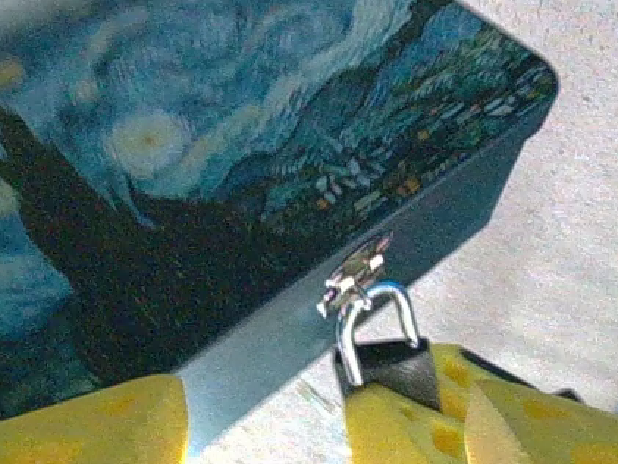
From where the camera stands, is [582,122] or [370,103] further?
[582,122]

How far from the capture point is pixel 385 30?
177 millimetres

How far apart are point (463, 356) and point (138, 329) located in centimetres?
12.5

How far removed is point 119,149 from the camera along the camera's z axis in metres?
0.16

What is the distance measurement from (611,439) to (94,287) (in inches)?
4.40

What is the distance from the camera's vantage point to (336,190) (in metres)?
0.15

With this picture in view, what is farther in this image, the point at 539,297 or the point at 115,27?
the point at 539,297

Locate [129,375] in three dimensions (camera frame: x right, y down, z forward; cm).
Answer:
(-3.9, 3.1, 12.8)

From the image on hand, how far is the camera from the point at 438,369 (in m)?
0.20

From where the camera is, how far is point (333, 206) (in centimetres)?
14.8

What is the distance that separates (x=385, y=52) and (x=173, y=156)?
71mm

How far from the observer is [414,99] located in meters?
0.16

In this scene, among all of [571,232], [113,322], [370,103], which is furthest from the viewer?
[571,232]

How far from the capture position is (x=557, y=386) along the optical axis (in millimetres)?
581

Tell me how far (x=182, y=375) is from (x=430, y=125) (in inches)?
3.64

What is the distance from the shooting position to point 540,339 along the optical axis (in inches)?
20.68

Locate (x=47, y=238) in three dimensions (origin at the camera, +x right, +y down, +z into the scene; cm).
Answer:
(-6.6, 0.2, 14.5)

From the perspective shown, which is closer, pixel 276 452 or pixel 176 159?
pixel 176 159

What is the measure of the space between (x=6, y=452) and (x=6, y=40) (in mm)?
184

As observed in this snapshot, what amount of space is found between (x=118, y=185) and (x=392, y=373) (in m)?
0.10

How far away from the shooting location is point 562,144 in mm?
432

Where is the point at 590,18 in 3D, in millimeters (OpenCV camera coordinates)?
(202, -153, 395)

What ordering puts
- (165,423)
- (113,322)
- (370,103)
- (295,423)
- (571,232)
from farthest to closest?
(571,232) → (295,423) → (370,103) → (113,322) → (165,423)
